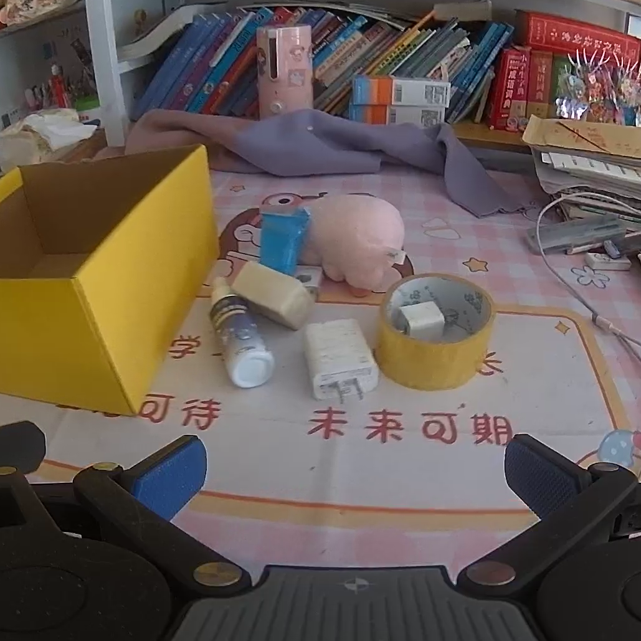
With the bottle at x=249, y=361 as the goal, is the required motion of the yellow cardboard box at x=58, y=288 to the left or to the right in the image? Right
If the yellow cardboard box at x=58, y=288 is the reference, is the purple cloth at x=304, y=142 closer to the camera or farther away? Farther
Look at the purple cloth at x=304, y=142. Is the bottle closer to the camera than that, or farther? Closer
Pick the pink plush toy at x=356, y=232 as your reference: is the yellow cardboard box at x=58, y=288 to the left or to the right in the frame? Left
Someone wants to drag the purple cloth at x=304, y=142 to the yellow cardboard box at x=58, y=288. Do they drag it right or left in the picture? Left
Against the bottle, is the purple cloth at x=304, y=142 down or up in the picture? Up
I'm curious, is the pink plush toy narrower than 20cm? Yes
